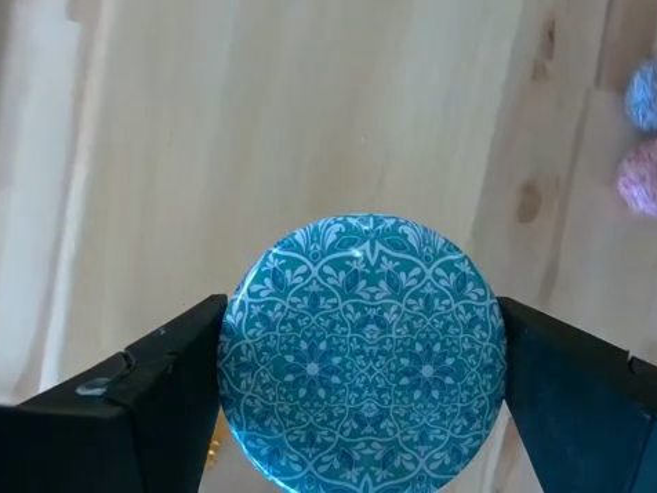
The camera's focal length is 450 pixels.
Looking through the camera, the blue round holder at pixel (362,350) is about 9 cm away.
